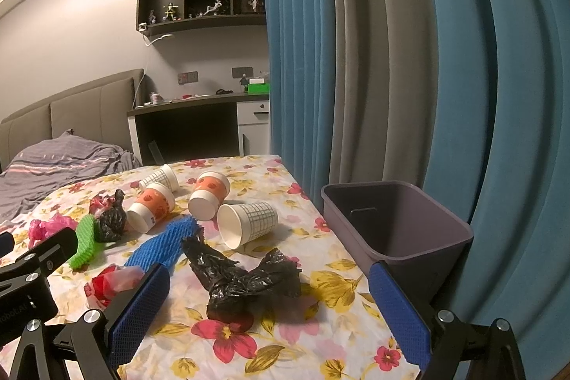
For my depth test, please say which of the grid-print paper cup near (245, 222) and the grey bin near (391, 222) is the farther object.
The grey bin
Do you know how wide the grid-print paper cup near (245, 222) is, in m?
0.056 m
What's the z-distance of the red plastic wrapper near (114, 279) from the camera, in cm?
22.4 cm
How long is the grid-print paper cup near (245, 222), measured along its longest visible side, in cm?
9.1 cm
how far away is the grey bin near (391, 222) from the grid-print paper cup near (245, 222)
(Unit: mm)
370 mm
